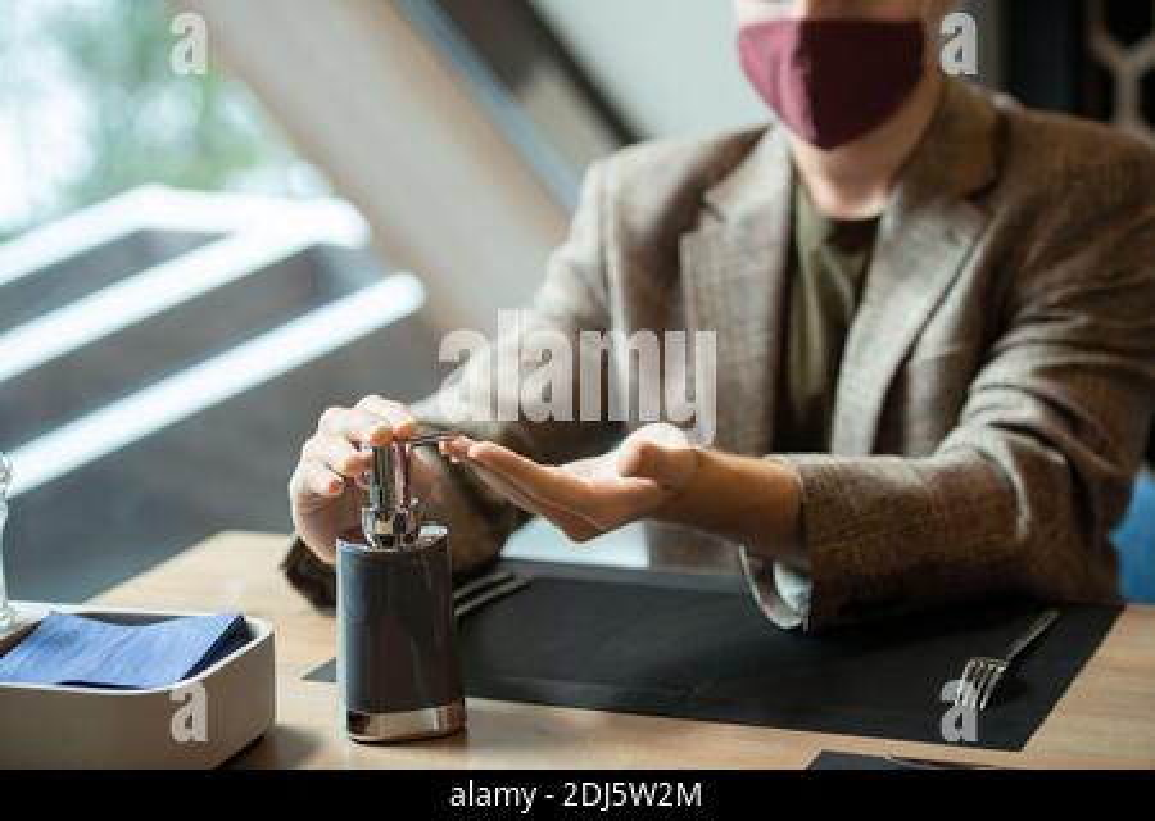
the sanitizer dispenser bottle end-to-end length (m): 0.18
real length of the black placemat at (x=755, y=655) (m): 0.49
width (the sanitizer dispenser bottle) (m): 0.07
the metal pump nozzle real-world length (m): 0.07
